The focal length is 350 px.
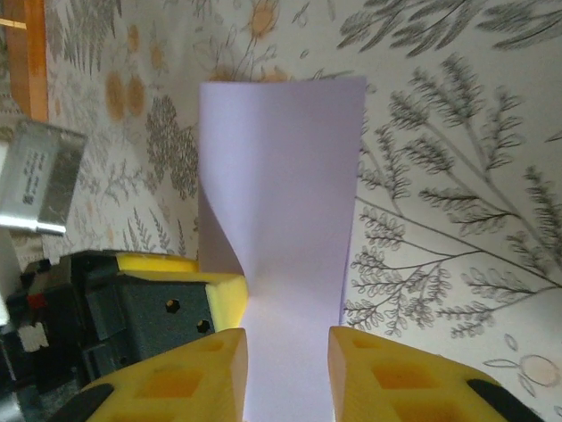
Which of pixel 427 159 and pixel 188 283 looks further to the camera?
pixel 188 283

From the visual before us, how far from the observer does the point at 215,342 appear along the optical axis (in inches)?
3.22

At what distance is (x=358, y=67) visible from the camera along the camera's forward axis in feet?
0.42

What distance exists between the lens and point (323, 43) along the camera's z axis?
0.14 metres

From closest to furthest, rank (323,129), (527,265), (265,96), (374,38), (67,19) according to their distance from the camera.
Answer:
1. (527,265)
2. (374,38)
3. (323,129)
4. (265,96)
5. (67,19)

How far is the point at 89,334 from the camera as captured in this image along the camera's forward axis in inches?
5.35

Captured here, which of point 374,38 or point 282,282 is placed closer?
point 374,38

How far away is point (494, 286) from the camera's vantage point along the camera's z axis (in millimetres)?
105

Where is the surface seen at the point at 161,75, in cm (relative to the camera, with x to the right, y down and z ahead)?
(-7.8, -8.9, 22.7)

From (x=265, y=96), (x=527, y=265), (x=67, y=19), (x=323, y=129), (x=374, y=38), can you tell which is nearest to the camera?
(x=527, y=265)

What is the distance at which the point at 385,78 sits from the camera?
12.0cm

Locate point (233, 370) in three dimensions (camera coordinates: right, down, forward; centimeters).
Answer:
(-1.0, 3.4, 7.4)

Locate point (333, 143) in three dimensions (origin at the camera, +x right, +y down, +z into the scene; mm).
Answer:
(21, -27, 139)

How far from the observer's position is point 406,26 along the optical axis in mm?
112

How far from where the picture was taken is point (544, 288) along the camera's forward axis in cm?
9.6

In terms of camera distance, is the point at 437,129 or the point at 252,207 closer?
the point at 437,129

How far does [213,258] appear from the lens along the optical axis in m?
0.21

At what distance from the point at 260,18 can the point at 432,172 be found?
10.6 centimetres

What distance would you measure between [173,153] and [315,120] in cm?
12.1

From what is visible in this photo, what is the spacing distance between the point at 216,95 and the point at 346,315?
13.1cm

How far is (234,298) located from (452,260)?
3.96 inches

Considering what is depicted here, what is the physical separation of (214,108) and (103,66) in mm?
169

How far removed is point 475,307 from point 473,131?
0.06 metres
